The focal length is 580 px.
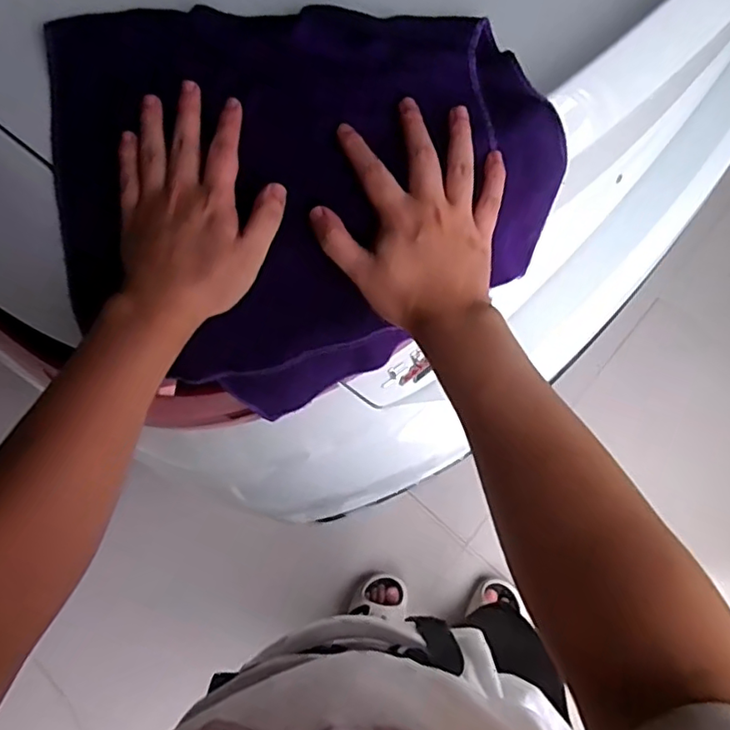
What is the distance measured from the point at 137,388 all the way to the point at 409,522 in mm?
1450

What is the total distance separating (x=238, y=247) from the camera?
39.0cm

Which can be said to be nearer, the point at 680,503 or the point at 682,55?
the point at 682,55

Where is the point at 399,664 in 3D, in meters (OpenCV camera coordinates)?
(0.026, 0.218, 0.443)

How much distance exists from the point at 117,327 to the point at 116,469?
3.45 inches

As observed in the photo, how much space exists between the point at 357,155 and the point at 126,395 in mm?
219

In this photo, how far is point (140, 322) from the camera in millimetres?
367

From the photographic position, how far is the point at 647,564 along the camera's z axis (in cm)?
26.3

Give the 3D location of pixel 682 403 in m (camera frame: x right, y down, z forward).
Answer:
(0.888, 0.106, 1.615)

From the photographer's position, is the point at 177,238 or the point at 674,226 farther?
the point at 674,226

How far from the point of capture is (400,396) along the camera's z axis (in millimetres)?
704

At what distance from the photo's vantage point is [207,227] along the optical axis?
0.382m

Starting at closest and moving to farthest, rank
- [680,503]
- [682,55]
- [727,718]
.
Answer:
1. [727,718]
2. [682,55]
3. [680,503]

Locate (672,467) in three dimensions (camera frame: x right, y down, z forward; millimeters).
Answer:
(851, 282, 1613)

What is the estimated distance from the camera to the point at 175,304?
1.228 feet

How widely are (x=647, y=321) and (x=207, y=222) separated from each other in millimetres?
1542

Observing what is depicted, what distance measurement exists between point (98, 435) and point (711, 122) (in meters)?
0.972

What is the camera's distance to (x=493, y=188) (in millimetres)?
399

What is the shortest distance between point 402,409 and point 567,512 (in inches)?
16.67

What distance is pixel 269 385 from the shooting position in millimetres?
506

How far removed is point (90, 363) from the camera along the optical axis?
0.359 metres

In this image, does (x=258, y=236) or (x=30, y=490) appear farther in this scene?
(x=258, y=236)

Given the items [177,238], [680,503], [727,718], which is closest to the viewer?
[727,718]
